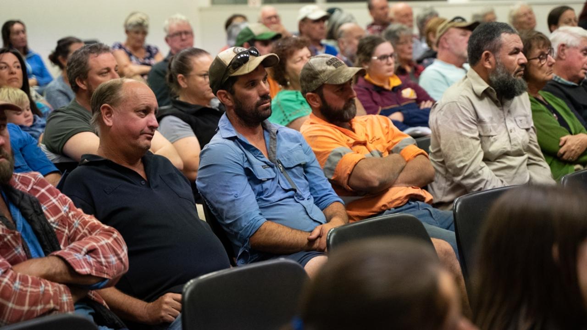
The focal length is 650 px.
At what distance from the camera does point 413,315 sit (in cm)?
83

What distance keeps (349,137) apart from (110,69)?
1291mm

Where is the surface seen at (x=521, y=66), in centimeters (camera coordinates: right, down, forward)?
(123, -53, 354)

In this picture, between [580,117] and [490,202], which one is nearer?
[490,202]

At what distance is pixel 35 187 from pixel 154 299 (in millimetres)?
572

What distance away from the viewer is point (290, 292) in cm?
184

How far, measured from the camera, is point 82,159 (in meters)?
2.49

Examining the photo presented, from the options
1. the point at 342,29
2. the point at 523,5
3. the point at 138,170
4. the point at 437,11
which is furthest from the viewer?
the point at 437,11

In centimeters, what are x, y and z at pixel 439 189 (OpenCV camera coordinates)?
(78, 13, 352)

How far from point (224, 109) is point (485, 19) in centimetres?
520

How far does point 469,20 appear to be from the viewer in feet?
31.6

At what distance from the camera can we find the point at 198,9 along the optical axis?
28.5ft

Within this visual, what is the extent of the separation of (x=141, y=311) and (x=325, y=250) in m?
0.82

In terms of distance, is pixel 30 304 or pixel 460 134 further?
pixel 460 134

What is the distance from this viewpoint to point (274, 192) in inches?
109

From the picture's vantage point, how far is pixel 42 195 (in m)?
2.07

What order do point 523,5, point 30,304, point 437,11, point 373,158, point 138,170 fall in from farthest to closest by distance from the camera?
1. point 437,11
2. point 523,5
3. point 373,158
4. point 138,170
5. point 30,304

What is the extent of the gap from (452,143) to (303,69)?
86cm

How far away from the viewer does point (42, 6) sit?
23.1 ft

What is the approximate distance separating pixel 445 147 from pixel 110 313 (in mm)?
1985

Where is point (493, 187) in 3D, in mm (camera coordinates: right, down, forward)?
(1001, 110, 3277)

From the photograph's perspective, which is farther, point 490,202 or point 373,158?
point 373,158

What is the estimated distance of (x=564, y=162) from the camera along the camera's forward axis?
377cm
